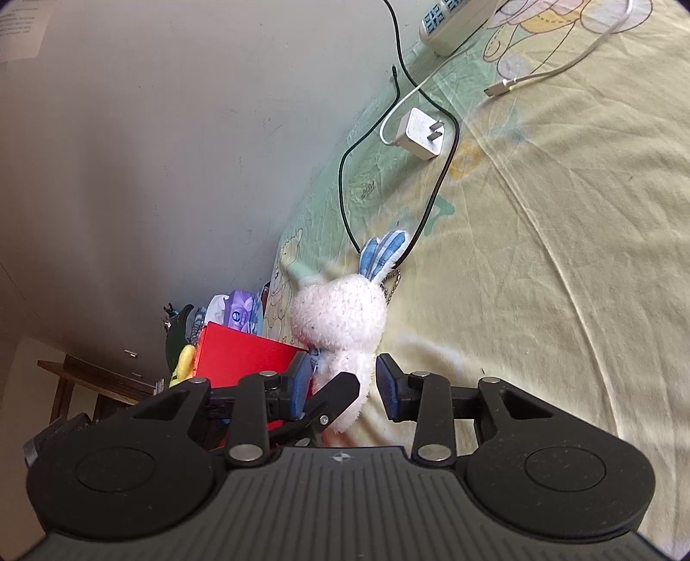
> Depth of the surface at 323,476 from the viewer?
5.0cm
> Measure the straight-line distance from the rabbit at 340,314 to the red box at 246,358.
12.6cm
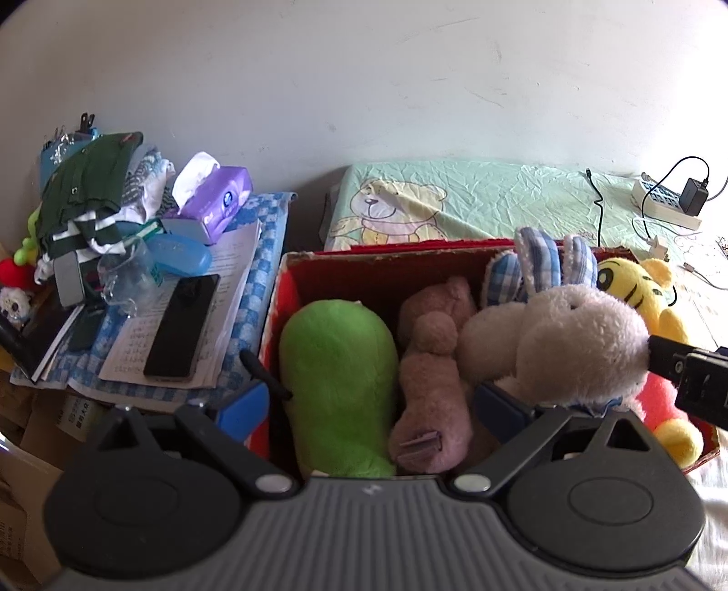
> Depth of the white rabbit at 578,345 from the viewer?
12.9cm
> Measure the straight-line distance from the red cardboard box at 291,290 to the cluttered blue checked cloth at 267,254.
24.3cm
